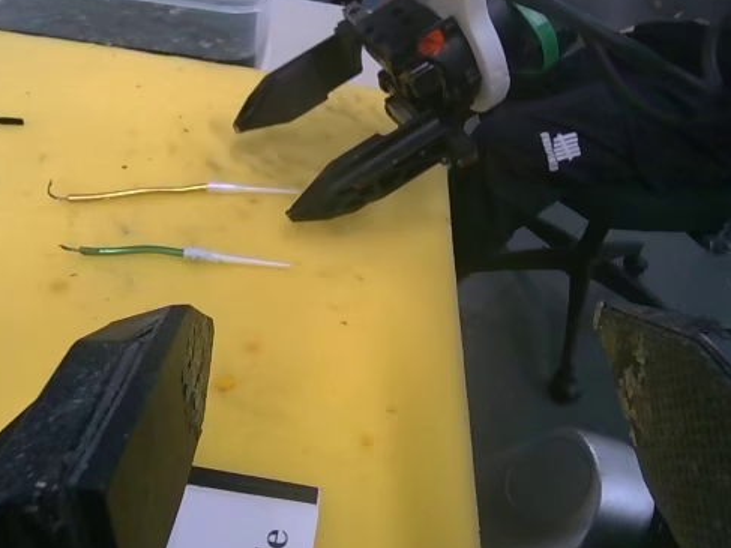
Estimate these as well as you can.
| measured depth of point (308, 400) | 7.9 in |
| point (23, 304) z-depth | 8.3 in |
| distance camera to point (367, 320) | 9.3 in |
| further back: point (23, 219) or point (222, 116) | point (222, 116) |
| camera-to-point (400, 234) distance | 11.1 in |
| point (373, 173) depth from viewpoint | 10.1 in |
